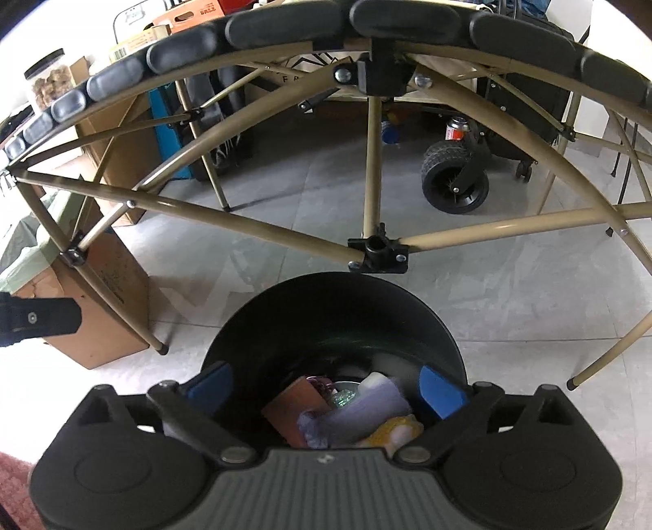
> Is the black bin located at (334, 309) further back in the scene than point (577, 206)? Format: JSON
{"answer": false}
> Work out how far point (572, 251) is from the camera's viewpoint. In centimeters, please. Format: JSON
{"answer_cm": 61.2}
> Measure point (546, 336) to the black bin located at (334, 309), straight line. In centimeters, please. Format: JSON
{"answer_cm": 48.0}
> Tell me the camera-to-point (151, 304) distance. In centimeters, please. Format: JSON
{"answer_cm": 63.6}
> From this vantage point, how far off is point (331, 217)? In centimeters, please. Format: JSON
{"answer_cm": 73.4}
